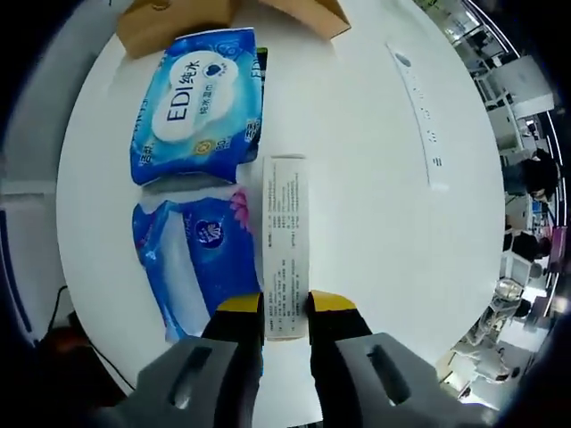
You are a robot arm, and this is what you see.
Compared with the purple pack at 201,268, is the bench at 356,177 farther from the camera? yes
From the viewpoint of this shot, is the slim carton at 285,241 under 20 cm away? yes
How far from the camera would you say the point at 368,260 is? Measured from the camera, the point at 368,260 is 18.9 cm away.
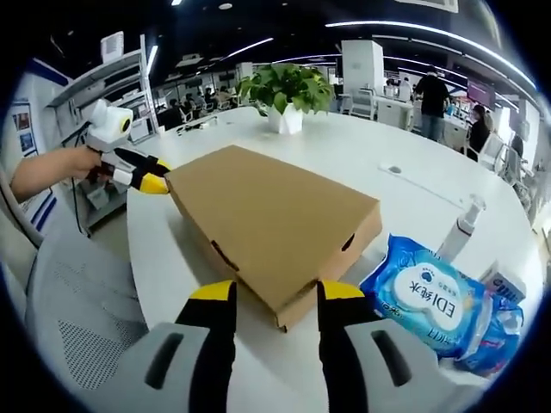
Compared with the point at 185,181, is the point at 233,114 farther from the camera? yes
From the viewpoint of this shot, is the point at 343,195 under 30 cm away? yes
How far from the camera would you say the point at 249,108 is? Measured from the camera, the point at 249,108 is 148.0 cm away.
